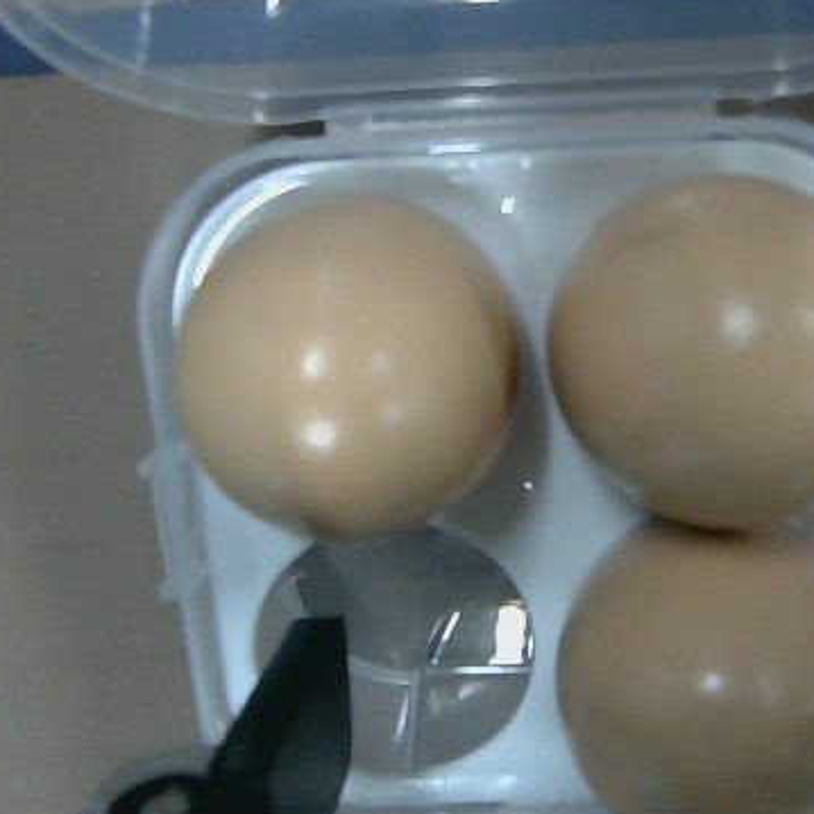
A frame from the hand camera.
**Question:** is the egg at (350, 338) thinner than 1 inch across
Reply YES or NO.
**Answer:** NO

